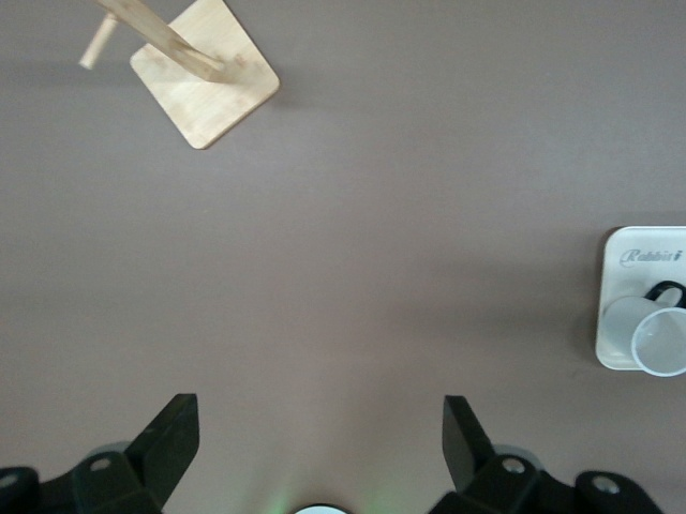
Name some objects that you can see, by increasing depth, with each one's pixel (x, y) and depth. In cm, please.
1. wooden mug rack: [202, 67]; 53.9 cm
2. white mug: [652, 335]; 58.8 cm
3. white tray: [637, 258]; 61.3 cm

